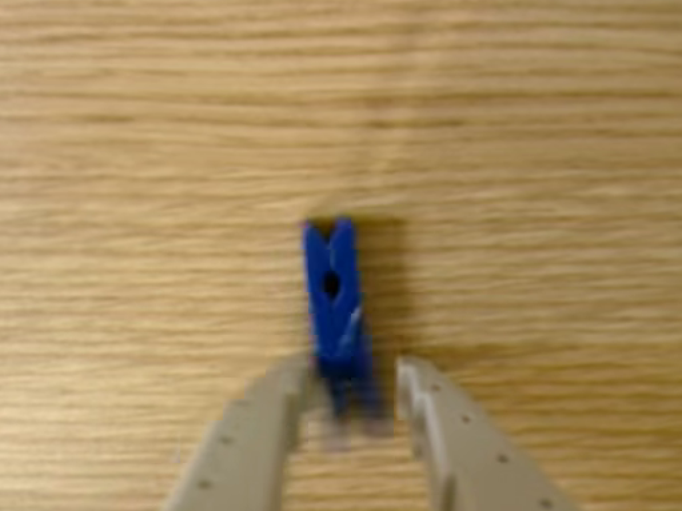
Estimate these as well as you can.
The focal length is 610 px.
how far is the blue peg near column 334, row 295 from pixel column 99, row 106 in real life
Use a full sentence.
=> The direct distance between pixel column 99, row 106 and the blue peg near column 334, row 295 works out to 5.3 cm.
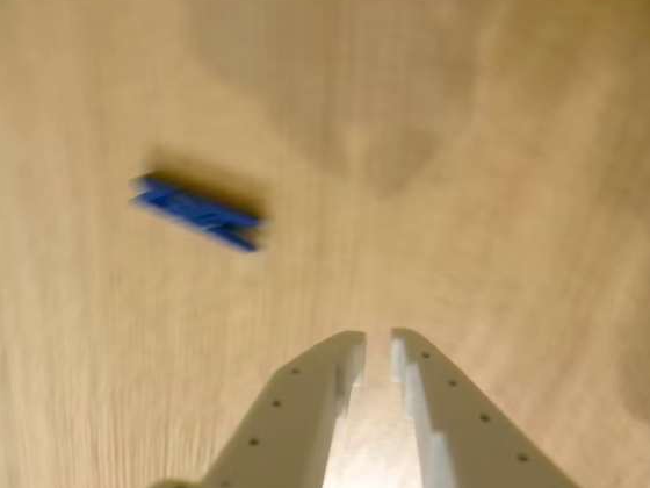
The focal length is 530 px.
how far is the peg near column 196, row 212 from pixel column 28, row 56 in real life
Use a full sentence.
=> The direct distance between pixel column 28, row 56 and the peg near column 196, row 212 works out to 9.9 cm.
